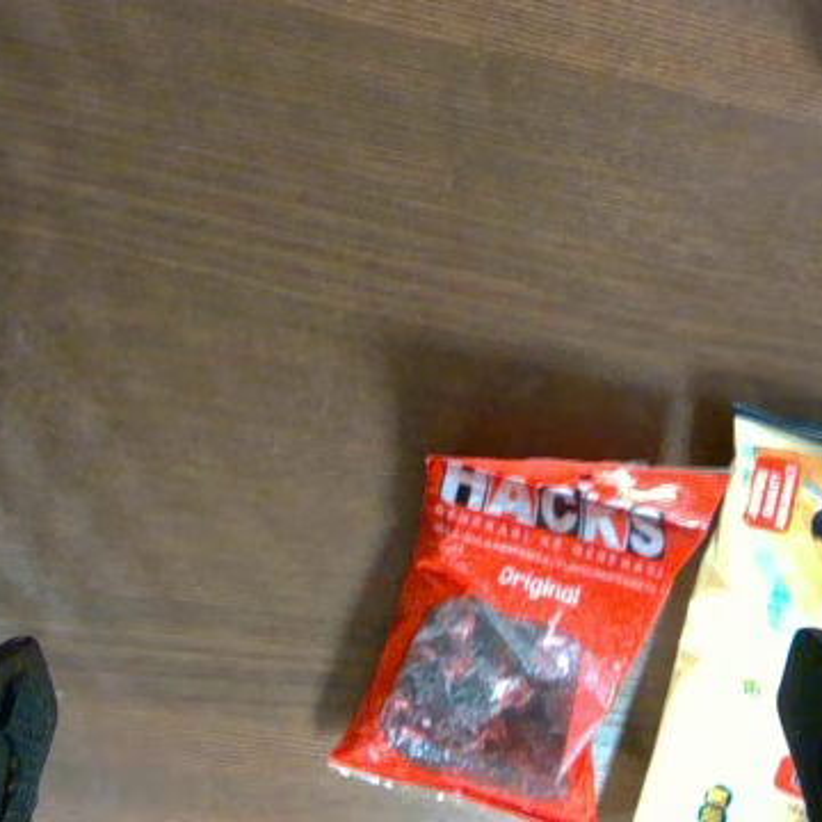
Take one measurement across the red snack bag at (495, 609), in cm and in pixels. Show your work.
Real span ≈ 9.2 cm
Edge pixels: (408, 581), (636, 656)
Span in the image = √((636 - 408)² + (656 - 581)²) = 240 px
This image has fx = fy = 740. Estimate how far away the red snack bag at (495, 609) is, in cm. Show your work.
Depth = focal length · real span / span in the image = 740 · 9.2 / 240 = 28.4 cm
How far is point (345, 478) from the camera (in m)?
0.298
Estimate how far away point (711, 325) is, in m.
0.302
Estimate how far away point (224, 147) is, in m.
0.276
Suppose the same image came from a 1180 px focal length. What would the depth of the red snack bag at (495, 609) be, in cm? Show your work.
Depth = focal length · real span / span in the image = 1180 · 9.2 / 240 = 45.2 cm
